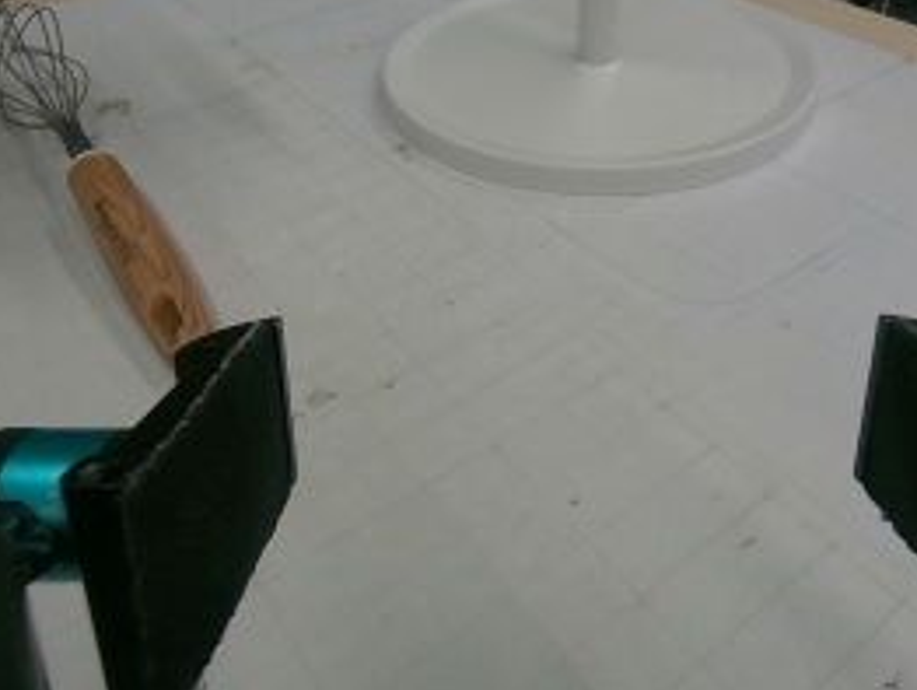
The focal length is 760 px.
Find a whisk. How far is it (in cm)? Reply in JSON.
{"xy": [15, 75], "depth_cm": 40.8}
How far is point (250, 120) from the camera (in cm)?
36.0
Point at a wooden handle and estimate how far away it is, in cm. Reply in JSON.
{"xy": [155, 278], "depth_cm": 24.6}
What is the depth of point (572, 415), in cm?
22.0
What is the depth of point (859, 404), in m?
0.22
